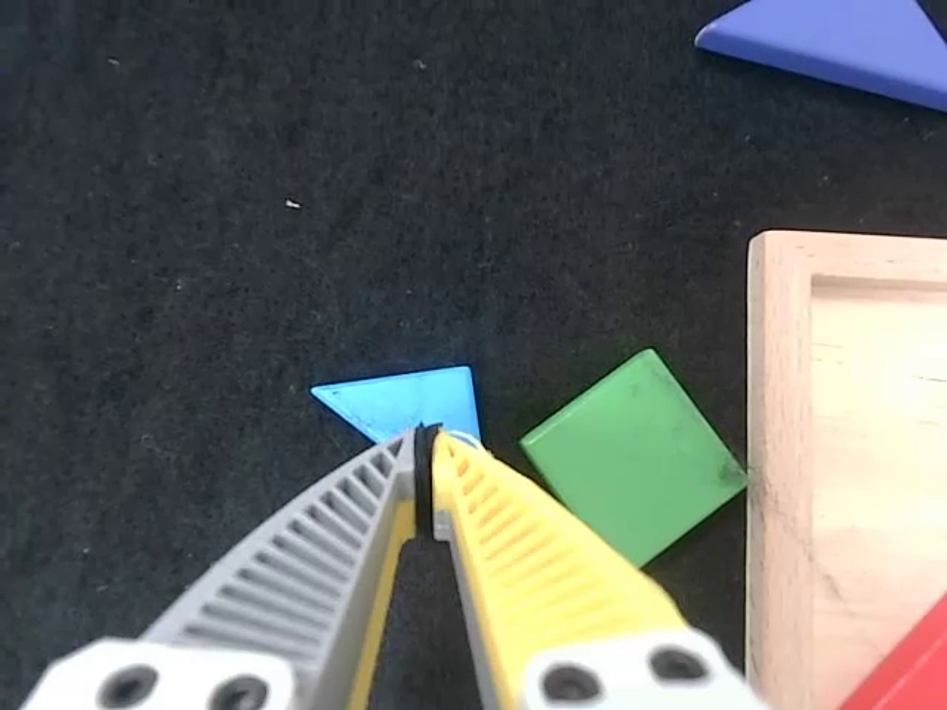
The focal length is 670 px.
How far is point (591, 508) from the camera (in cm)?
13.9
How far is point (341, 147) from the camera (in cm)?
15.6
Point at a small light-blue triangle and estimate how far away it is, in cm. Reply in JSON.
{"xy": [407, 404], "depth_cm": 14.1}
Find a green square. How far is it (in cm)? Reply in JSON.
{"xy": [635, 457], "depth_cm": 14.0}
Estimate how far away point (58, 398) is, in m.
0.146
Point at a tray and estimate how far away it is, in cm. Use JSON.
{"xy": [777, 445], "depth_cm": 14.5}
